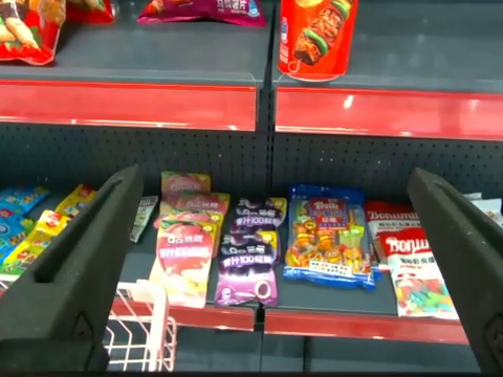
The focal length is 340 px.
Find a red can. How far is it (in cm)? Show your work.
Pixel: (316, 20)
Edges: (281, 38), (350, 41)
Apparent size = √((350 - 281)² + (41 - 38)²) = 69 px
True size ≈ 6.0 cm
Depth = focal length · true size / apparent size = 340 · 6.0 / 69 = 29.6 cm
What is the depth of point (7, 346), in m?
0.062
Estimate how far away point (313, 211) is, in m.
0.696
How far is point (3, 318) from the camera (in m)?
0.067
